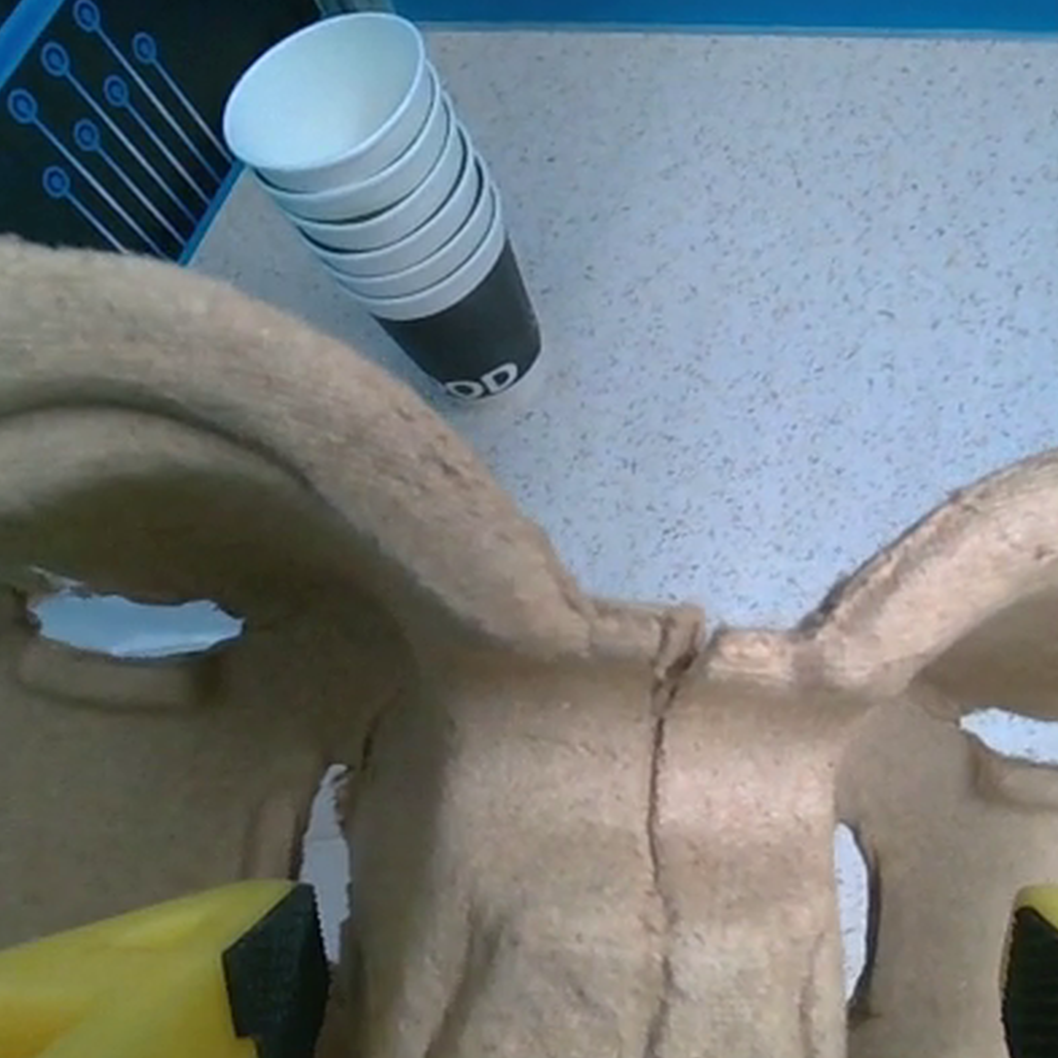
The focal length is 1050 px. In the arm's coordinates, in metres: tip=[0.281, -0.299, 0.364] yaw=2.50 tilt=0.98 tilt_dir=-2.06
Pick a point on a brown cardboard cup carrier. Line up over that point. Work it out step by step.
Brown cardboard cup carrier: pixel (590, 992)
Going straight down, the gripper lands at: (655, 938)
Error right in the image ~ -0.001 m
Error up in the image ~ -0.007 m
Image right, in the arm's axes = (cos(yaw), sin(yaw)) = (cos(2.50), sin(2.50)) = (-0.801, 0.598)
Image up, in the arm's axes = (-sin(yaw), cos(yaw)) = (-0.598, -0.801)
Move = error right * image right + error up * image up = -0.001 * (-0.801, 0.598) + (-0.007) * (-0.598, -0.801) = (0.005, 0.005) m
Goal = tip + move = (0.281, -0.299) + (0.005, 0.005) = (0.286, -0.294) m
Distance to move = sqrt(0.005**2 + 0.005**2) = 0.007 m
Lined up before moving (within 0.02 m)? 0.007 < 0.02, so yes
